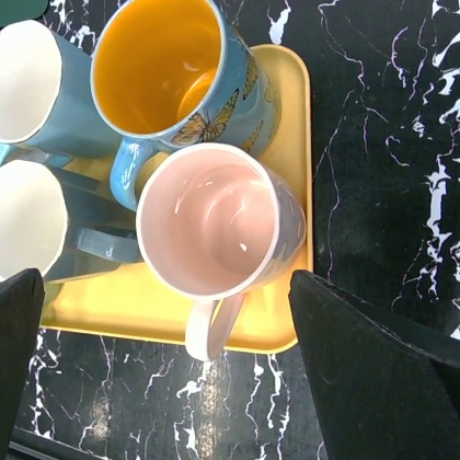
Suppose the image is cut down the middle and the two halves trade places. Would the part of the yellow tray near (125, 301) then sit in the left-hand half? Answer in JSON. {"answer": "no"}
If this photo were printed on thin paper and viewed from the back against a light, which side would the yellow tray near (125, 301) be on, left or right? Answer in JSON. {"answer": "right"}
